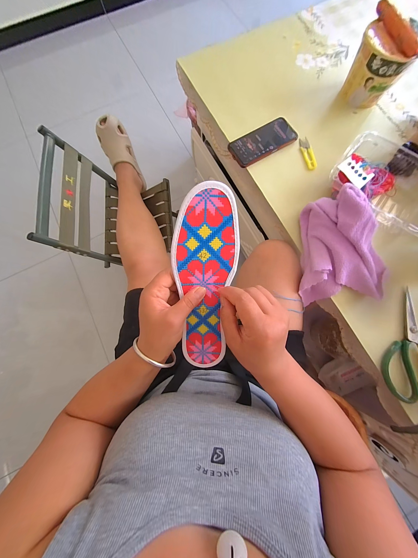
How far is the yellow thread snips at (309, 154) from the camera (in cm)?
47.0
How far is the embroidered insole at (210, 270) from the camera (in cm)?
25.4
